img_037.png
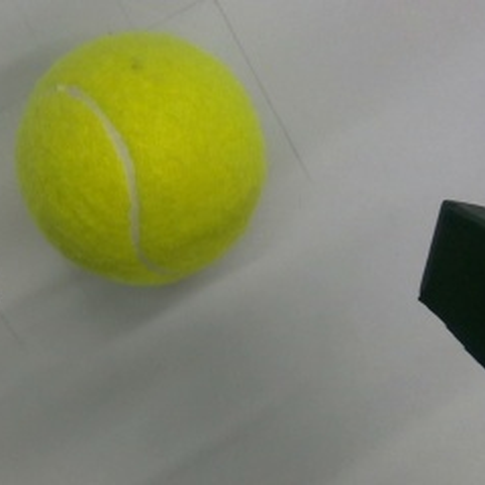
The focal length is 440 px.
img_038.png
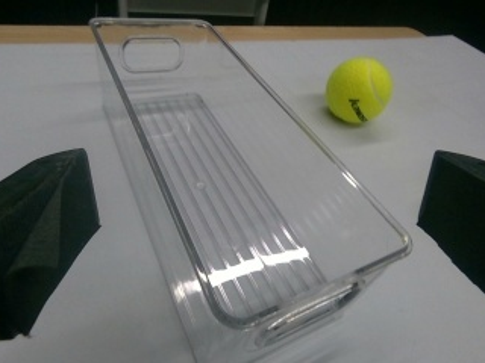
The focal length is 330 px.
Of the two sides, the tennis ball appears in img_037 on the left.
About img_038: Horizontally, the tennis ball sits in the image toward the right.
